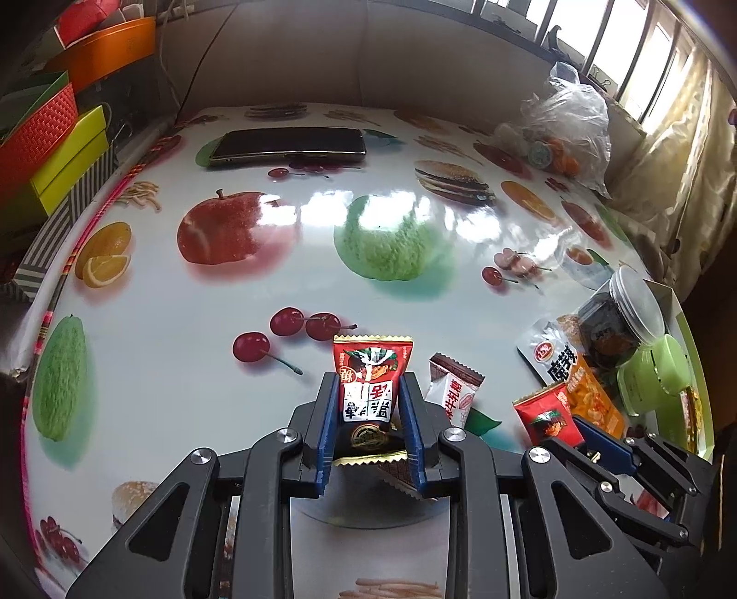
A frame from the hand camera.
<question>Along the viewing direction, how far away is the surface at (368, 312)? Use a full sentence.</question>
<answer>From the lens, the surface at (368, 312) is about 0.167m away.</answer>
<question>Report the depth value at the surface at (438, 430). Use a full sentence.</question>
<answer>The surface at (438, 430) has a depth from the camera of 0.083m.</answer>
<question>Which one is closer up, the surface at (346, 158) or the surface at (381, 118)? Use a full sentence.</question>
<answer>Measured from the camera, the closer of the surface at (346, 158) and the surface at (381, 118) is the surface at (346, 158).</answer>
